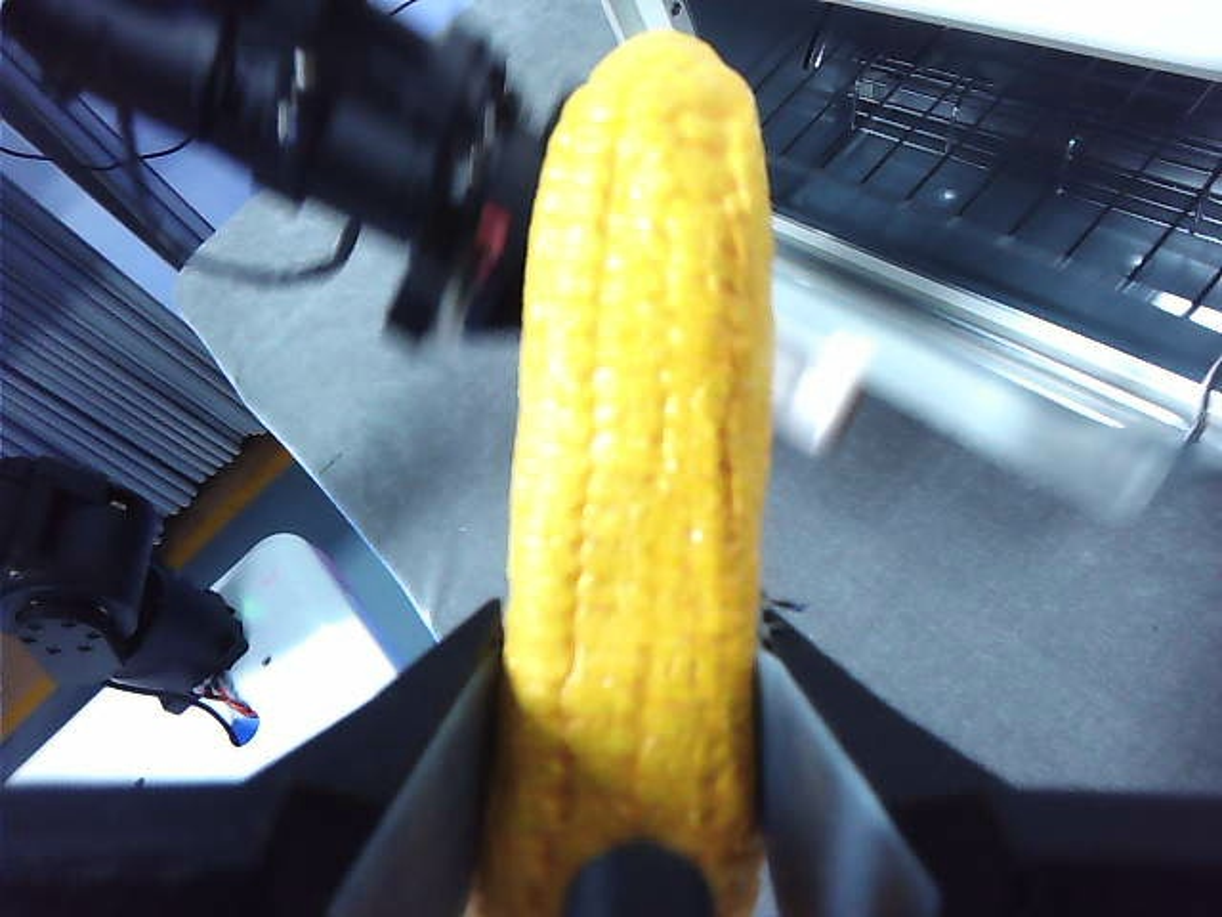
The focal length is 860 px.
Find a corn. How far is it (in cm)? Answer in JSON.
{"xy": [625, 744], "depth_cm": 9.8}
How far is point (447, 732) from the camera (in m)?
0.09
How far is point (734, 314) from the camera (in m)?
0.10
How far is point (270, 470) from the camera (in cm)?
169.9
